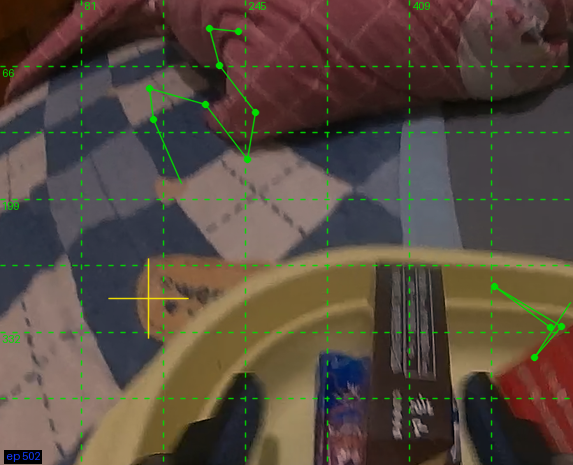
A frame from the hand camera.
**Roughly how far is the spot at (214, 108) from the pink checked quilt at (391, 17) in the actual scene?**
7.6 inches

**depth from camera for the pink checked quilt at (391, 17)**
12.8 inches

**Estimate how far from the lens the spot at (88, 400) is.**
8.9 inches

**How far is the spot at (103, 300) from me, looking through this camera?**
11.1 inches

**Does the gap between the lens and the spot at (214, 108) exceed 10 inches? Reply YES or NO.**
YES

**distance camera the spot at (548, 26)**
13.3 inches

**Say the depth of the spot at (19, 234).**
14.0 inches

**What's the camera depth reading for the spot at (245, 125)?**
15.0 inches

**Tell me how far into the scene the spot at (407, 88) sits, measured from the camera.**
14.6 inches

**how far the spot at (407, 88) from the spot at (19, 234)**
15.0 inches

